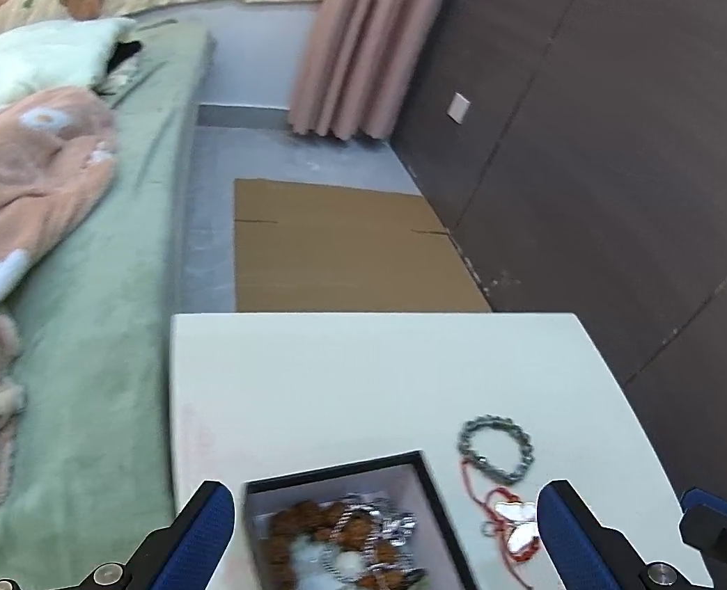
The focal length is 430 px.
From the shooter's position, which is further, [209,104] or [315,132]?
[315,132]

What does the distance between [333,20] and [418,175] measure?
0.68 m

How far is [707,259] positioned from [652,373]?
0.25 meters

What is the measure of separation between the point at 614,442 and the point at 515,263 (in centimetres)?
78.8

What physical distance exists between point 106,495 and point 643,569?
0.908ft

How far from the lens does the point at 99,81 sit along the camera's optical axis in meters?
0.57

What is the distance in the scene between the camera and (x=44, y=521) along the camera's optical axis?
0.18m

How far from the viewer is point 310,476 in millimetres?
211

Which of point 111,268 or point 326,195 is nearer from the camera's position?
point 111,268

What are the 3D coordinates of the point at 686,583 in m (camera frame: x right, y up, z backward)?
(0.064, -0.054, -0.052)

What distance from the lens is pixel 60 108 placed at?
432mm

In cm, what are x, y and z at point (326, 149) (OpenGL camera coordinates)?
(-14.7, 58.4, -164.8)

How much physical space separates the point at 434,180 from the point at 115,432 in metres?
1.40

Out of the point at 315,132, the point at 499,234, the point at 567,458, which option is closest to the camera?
the point at 567,458

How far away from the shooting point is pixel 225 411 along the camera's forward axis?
0.28 meters

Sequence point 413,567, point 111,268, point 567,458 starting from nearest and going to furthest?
point 413,567 → point 567,458 → point 111,268

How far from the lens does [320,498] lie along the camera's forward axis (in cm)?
23.0

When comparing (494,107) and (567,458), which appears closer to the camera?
(567,458)

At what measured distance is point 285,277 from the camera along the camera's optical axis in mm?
1060

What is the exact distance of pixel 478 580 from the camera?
0.23m

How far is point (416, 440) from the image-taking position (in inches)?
12.03

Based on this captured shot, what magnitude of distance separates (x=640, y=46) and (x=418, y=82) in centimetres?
103.2

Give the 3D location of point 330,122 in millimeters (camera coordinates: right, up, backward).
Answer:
(-134, 688, -1608)
